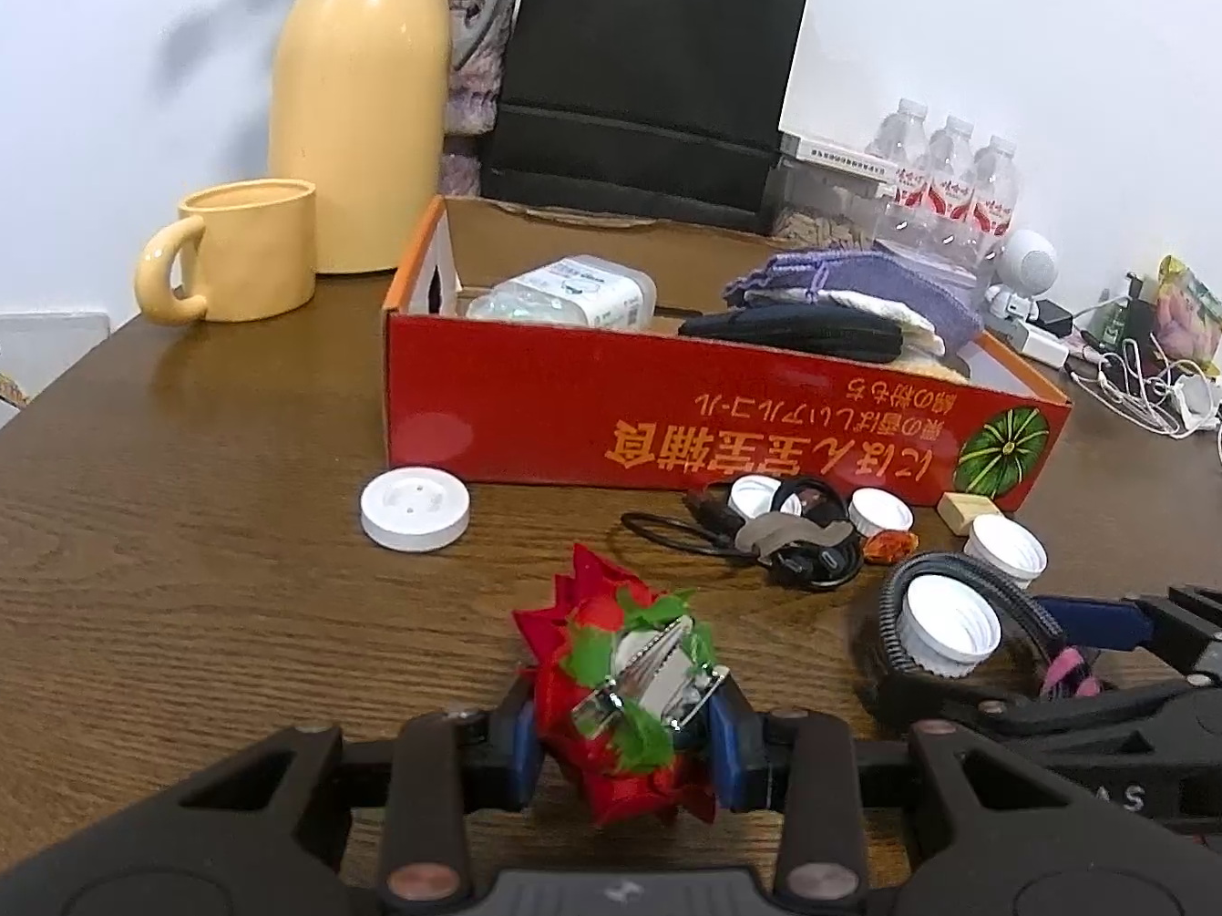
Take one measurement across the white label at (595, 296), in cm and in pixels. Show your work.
Real size ≈ 6.6 cm
Opposite edges: (532, 271), (640, 314)
Size in the image = √((640 − 532)² + (314 − 271)²) = 116 px
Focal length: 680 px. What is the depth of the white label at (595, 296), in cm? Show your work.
Depth = focal length × real size / size in the image = 680 × 6.6 / 116 = 38.7 cm
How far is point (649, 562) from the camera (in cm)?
24.7
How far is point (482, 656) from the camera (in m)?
0.199
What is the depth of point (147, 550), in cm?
20.2
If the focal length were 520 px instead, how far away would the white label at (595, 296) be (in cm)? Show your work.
Depth = focal length × real size / size in the image = 520 × 6.6 / 116 = 29.6 cm
